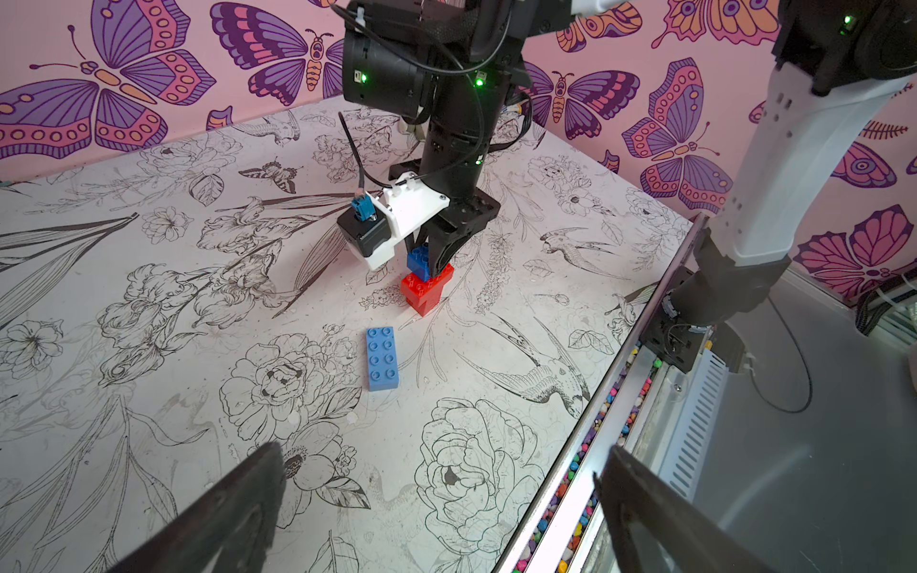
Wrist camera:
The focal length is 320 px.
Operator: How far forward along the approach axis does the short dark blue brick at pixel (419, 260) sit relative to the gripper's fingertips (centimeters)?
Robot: 28 centimeters.
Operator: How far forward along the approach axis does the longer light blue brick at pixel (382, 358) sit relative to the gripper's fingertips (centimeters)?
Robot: 22 centimeters.
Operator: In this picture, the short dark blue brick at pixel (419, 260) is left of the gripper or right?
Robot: Left.
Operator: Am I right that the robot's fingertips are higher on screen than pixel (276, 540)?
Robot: Yes.
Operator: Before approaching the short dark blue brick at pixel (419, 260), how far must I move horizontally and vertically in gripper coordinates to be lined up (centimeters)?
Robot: Left by 3 centimeters / down by 6 centimeters.
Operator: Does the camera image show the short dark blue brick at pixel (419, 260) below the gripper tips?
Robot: No.
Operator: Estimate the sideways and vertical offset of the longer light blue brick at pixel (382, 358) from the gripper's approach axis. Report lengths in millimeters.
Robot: Left by 68 millimeters / down by 146 millimeters.
